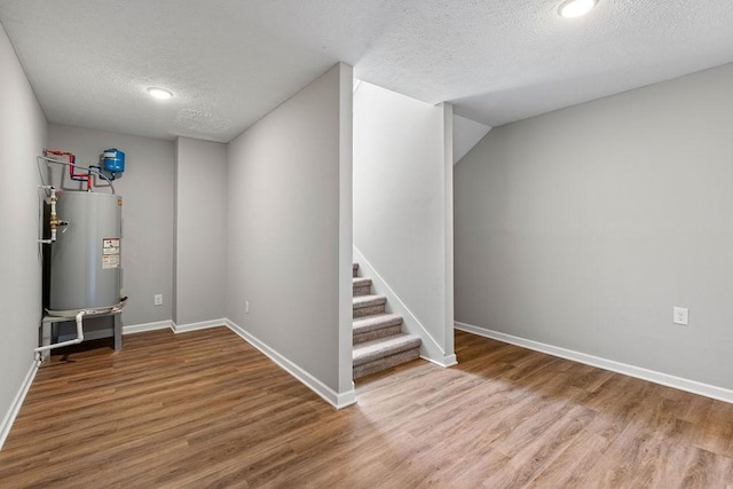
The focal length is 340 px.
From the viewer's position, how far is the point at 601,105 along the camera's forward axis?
2900mm

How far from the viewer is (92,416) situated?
2129mm

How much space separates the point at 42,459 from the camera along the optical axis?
5.61 ft

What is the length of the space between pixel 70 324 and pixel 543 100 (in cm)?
506

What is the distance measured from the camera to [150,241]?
4000 millimetres

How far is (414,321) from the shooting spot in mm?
3262

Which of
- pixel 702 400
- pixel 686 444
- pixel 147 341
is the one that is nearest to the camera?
pixel 686 444

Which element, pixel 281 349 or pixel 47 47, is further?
pixel 281 349

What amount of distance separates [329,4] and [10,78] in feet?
6.55

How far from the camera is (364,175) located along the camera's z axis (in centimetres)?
396

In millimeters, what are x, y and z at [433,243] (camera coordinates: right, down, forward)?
(612, -10, 3094)

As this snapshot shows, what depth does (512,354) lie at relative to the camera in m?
3.25

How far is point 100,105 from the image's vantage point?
9.84ft

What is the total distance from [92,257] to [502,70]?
152 inches

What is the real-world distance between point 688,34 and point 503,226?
2.02 m

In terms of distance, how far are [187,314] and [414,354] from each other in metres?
2.68

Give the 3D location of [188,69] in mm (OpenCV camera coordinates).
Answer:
(-1250, -1230, 2375)

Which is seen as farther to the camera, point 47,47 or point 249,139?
point 249,139

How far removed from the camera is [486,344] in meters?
3.56

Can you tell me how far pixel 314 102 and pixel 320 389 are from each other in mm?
2107

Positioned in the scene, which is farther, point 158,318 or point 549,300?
point 158,318

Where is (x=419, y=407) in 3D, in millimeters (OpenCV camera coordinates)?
(352, 1075, 2236)

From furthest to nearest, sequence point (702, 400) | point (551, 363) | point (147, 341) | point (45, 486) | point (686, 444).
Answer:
point (147, 341)
point (551, 363)
point (702, 400)
point (686, 444)
point (45, 486)
